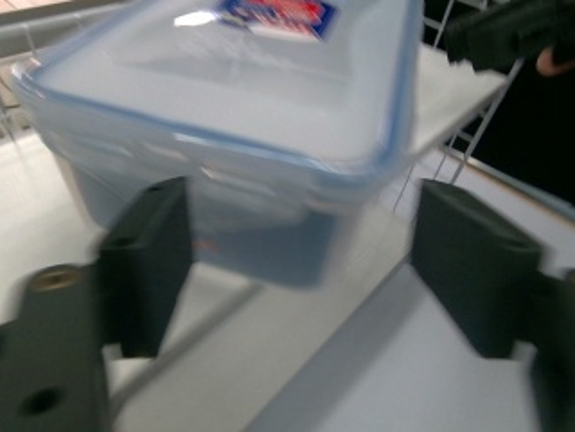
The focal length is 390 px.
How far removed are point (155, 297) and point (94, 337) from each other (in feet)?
0.072

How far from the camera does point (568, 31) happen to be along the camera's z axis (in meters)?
0.194

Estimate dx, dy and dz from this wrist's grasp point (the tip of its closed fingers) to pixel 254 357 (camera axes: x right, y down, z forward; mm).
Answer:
(-35, 116, 214)

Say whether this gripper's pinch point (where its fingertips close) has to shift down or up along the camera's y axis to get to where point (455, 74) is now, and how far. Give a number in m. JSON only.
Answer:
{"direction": "up", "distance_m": 0.110}

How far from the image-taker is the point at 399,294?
404mm

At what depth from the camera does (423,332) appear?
1.238 ft

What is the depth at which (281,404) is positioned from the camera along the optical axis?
0.317 meters

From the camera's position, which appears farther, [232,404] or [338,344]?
[338,344]

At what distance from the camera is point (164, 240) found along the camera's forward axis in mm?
87

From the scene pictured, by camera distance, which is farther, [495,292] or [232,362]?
[232,362]

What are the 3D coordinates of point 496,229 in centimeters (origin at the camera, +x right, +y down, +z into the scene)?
(4.4, 0.3, 8.2)

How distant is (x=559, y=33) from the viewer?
7.63 inches

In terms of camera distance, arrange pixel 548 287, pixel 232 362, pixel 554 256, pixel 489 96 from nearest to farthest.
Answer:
1. pixel 548 287
2. pixel 489 96
3. pixel 232 362
4. pixel 554 256

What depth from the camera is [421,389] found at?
1.111 ft

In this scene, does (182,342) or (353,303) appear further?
(353,303)

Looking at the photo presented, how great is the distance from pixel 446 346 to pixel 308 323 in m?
0.135

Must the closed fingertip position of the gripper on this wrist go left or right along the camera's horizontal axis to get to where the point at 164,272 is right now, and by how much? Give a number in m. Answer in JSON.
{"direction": "left", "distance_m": 0.034}

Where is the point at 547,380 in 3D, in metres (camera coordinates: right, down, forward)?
(0.046, 0.029, 0.070)

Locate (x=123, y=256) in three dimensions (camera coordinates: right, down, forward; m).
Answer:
(-0.032, 0.008, 0.076)

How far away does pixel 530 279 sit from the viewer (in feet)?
0.256

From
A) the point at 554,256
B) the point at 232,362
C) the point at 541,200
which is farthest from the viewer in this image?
the point at 541,200

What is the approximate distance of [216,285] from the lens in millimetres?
368

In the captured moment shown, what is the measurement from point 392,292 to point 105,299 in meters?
0.363

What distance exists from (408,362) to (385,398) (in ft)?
0.138

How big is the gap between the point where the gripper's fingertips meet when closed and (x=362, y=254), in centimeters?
31.3

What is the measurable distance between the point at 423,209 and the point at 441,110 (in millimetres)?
179

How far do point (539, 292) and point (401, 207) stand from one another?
42.3 centimetres
